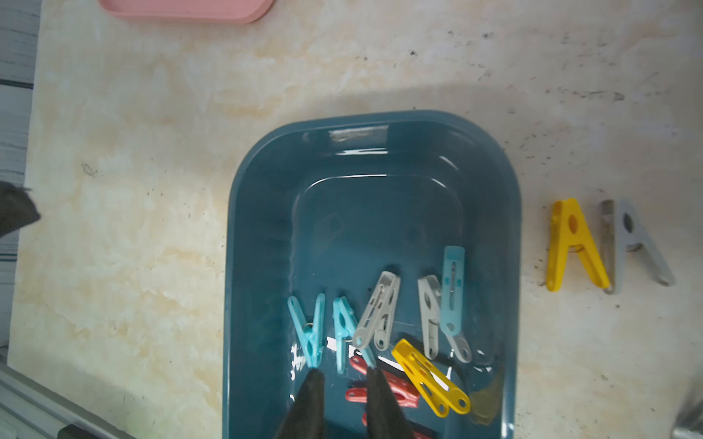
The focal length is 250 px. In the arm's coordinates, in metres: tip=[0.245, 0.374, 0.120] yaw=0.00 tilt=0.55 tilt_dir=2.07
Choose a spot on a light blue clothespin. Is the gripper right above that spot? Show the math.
Light blue clothespin: at (342, 327)
Going straight down, the gripper lands at: (383, 302)
Error right in the picture: about -0.032 m
Error up in the picture: about -0.021 m
Picture right, in the arm's axes = (cos(yaw), sin(yaw)) = (cos(0.00), sin(0.00)) = (1.000, 0.000)
Picture up, in the arm's axes = (-sin(yaw), cos(yaw)) = (0.000, 1.000)
Move = error right * picture right + error up * picture up = -0.032 * (1.000, 0.000) + (-0.021) * (0.000, 1.000) = (-0.032, -0.021) m
New position = tip + move = (0.245, 0.374) + (-0.032, -0.021) = (0.213, 0.353) m
Distance to move = sqrt((-0.032)^2 + (-0.021)^2) = 0.038 m
Lined up (within 0.02 m)? 0.038 >= 0.02, so no
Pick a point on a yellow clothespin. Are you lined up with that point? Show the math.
Yellow clothespin: at (572, 243)
Going straight down, the gripper lands at: (383, 302)
Error right in the picture: about 0.118 m
Error up in the picture: about 0.043 m
Picture right, in the arm's axes = (cos(yaw), sin(yaw)) = (cos(0.00), sin(0.00)) = (1.000, 0.000)
Picture up, in the arm's axes = (-sin(yaw), cos(yaw)) = (0.000, 1.000)
Move = error right * picture right + error up * picture up = 0.118 * (1.000, 0.000) + 0.043 * (0.000, 1.000) = (0.118, 0.043) m
New position = tip + move = (0.245, 0.374) + (0.118, 0.043) = (0.363, 0.417) m
Distance to move = sqrt(0.118^2 + 0.043^2) = 0.126 m
Lined up (within 0.02 m)? 0.126 >= 0.02, so no
